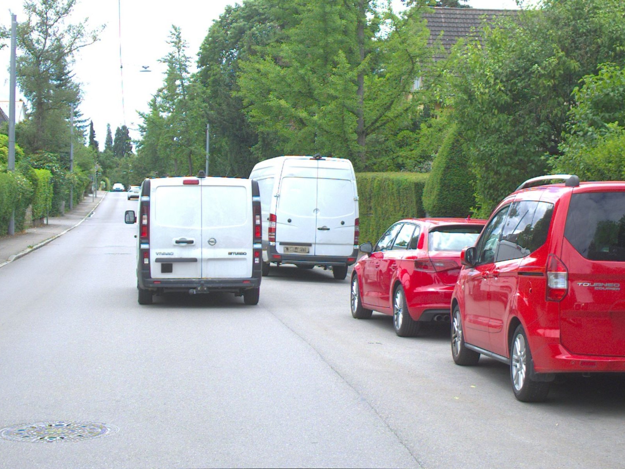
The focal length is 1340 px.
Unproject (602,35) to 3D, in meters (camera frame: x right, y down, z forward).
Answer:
(5.57, -3.79, 25.80)

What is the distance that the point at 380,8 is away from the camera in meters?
47.7

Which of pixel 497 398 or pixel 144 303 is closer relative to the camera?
pixel 497 398

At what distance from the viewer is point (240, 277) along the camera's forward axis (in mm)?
19259

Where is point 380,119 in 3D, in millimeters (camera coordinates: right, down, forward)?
(2384, -3979, 46829)

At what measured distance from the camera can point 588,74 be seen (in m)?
24.4

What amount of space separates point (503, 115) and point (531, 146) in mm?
827

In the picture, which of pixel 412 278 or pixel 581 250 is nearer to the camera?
pixel 581 250

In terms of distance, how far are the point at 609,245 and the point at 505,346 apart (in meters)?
1.62

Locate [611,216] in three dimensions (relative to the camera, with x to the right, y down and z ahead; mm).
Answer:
(2189, -130, 9836)

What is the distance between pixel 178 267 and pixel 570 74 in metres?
8.94

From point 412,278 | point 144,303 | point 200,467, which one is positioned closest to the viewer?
point 200,467

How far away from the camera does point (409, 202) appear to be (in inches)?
1362

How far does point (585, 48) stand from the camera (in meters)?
24.9

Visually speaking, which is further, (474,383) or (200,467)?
(474,383)

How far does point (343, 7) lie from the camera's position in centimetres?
4501

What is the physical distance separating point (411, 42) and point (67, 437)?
3724 centimetres

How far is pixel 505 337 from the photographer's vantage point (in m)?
11.1

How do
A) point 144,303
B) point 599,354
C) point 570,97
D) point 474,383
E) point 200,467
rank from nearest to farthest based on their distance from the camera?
point 200,467 < point 599,354 < point 474,383 < point 144,303 < point 570,97

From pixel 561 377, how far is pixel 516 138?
50.9 feet

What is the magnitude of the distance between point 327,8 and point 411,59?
14.8ft

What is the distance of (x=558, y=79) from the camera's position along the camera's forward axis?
963 inches

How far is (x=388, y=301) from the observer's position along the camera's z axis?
1683 centimetres
